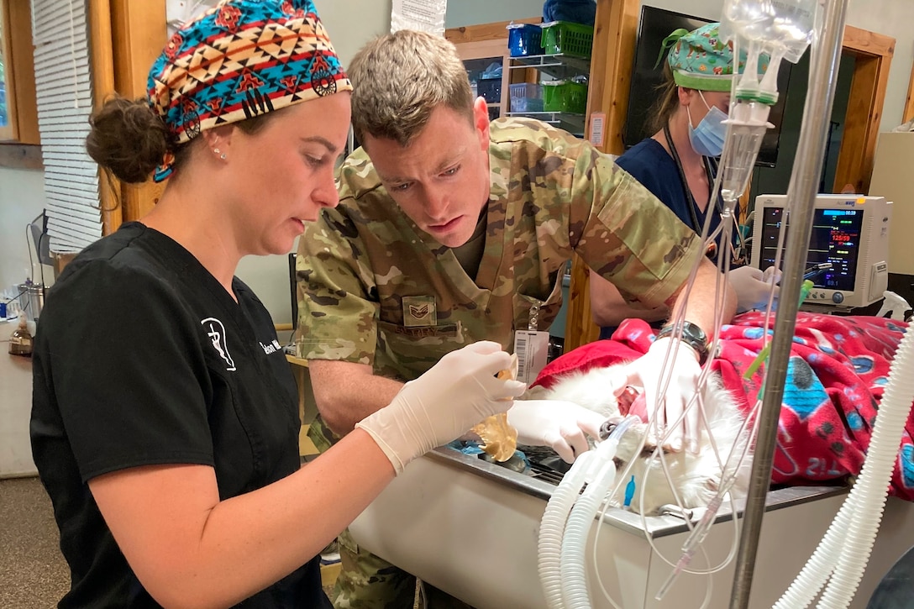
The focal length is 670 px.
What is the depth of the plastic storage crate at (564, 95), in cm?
322.3
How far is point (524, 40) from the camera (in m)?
3.24
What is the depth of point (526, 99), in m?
3.38
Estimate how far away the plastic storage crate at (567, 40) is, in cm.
308.2
